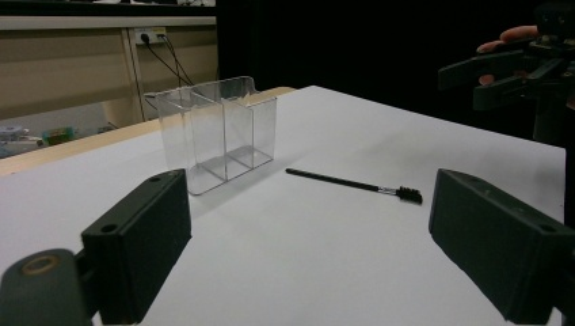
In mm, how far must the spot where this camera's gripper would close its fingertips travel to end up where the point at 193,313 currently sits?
151

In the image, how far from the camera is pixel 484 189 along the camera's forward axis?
82 millimetres

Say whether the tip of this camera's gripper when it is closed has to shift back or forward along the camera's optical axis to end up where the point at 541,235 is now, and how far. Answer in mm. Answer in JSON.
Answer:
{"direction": "back", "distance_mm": 51}

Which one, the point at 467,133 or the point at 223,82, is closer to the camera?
the point at 223,82

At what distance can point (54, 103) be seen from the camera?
4.491 feet

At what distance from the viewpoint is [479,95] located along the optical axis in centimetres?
27.6

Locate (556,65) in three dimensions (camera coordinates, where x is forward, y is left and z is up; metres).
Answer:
(0.270, -0.249, 0.090)

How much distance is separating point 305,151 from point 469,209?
352mm

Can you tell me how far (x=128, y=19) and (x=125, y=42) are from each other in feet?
0.37

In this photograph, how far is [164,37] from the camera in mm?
1575

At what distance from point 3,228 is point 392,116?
585 millimetres

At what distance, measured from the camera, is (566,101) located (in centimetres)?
31.7

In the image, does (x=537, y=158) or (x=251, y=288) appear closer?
(x=251, y=288)

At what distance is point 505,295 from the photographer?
0.237 ft

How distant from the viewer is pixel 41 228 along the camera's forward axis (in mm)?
262

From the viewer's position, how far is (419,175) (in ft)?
1.28

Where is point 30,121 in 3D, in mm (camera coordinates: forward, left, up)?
(1842, 1623, 262)

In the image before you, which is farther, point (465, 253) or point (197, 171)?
point (197, 171)

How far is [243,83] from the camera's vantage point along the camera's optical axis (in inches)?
15.07

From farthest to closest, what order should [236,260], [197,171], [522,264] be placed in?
[197,171] → [236,260] → [522,264]

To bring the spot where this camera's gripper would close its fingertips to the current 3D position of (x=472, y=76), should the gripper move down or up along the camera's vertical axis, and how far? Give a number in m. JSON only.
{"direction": "up", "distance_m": 0.108}

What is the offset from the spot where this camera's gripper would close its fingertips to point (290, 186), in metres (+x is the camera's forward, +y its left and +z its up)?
(0.237, 0.006, -0.021)

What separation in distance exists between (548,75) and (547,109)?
7.6 cm

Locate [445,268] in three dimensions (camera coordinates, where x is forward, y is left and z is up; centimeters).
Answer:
(25.5, -13.8, -9.1)

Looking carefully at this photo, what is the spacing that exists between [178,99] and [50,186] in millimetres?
169

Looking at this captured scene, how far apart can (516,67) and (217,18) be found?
1344 millimetres

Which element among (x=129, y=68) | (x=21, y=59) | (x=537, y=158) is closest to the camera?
(x=537, y=158)
